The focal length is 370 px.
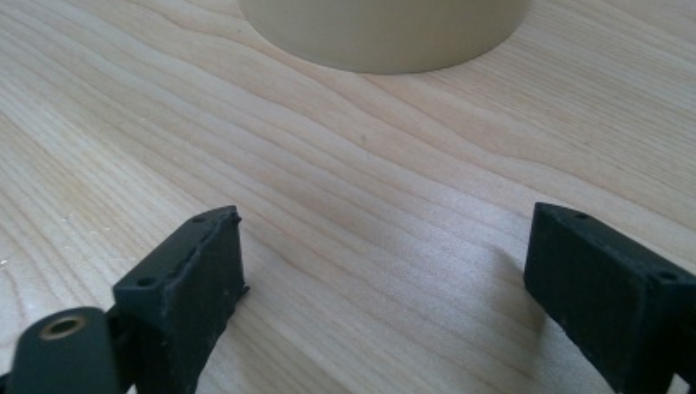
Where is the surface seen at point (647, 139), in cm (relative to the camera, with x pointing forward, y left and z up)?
(12.4, -10.1, 1.9)

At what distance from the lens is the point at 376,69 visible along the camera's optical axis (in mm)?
138

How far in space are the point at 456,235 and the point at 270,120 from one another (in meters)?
0.07

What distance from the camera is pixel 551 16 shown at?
15.5cm

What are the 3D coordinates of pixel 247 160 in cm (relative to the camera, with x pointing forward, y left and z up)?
(12.2, 3.3, 1.2)

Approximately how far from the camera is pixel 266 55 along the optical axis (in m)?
0.14

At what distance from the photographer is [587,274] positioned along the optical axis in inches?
2.72

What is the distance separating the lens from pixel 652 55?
0.471 feet

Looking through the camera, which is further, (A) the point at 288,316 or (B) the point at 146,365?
(A) the point at 288,316

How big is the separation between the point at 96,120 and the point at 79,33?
0.169 feet

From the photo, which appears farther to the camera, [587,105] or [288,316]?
[587,105]

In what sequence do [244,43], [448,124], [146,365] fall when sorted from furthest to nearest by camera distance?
1. [244,43]
2. [448,124]
3. [146,365]

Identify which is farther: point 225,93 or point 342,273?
point 225,93

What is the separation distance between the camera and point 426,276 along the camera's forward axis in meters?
0.10

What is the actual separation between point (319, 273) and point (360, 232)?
1.7 cm

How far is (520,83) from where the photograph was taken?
0.14m

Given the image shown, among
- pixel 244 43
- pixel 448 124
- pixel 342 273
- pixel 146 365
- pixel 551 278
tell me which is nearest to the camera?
pixel 146 365

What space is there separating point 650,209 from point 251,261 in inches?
4.72

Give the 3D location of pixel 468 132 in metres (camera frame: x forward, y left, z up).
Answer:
(0.126, -0.041, 0.022)

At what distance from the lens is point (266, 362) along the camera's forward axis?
0.09 metres

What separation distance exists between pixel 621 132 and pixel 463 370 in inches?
3.86

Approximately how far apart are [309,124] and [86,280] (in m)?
0.08

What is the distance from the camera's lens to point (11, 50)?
0.15 meters
